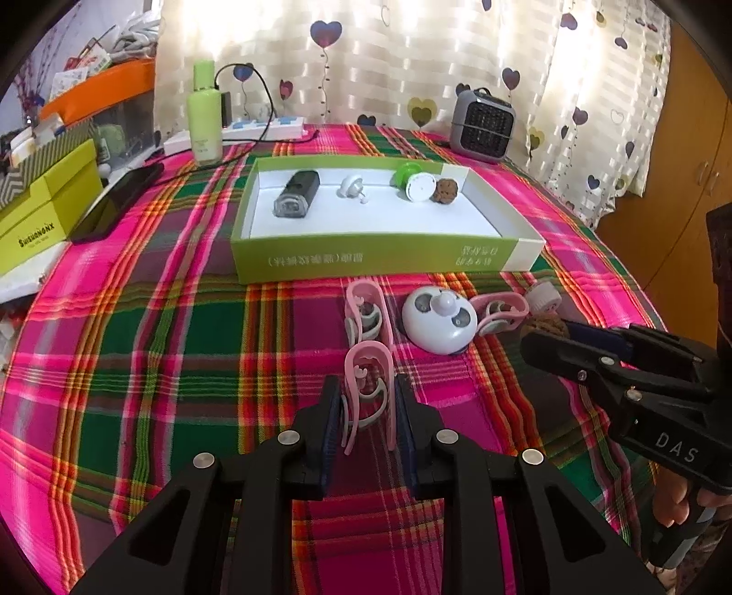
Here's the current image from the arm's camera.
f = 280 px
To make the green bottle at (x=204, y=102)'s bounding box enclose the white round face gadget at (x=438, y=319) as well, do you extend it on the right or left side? right
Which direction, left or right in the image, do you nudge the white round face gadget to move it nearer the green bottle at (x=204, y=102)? left
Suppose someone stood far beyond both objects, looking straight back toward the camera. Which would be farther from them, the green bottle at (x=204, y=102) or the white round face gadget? the white round face gadget
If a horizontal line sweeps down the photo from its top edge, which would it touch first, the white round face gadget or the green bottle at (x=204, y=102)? the green bottle
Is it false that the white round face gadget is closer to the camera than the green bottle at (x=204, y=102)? no
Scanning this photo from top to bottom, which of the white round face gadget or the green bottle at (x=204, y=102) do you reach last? the white round face gadget
